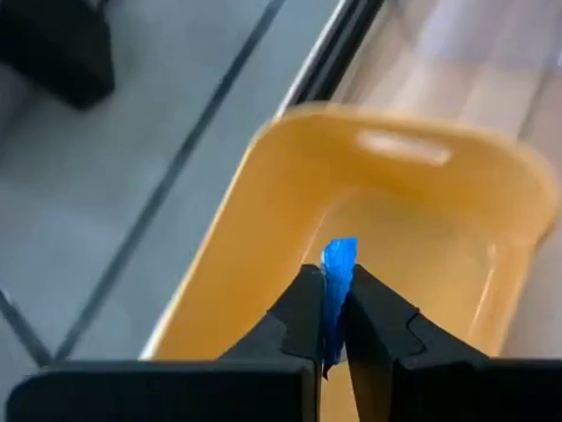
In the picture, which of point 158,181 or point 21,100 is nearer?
point 158,181

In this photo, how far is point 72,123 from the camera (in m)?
2.06

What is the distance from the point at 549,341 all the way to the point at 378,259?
3.69 inches

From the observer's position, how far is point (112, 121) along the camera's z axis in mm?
1903

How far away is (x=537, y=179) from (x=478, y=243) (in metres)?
0.07

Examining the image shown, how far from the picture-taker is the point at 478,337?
18.7cm

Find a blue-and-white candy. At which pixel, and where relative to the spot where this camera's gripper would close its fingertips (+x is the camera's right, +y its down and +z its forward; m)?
(336, 281), offset (-0.001, -0.003, -0.018)

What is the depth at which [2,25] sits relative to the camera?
161.2 centimetres

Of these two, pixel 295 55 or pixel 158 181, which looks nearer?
pixel 295 55

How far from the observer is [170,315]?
187 mm

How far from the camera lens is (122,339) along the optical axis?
1386mm

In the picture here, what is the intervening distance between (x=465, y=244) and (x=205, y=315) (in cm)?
14.8

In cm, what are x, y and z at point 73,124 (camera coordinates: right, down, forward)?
(-110.3, -45.7, 205.4)

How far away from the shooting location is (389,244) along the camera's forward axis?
226 millimetres

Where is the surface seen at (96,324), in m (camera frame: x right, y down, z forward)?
(-0.707, 0.435, 1.473)

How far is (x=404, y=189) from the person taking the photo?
21.9 cm

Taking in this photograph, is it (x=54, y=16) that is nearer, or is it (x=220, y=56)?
(x=220, y=56)

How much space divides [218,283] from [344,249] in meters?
0.12
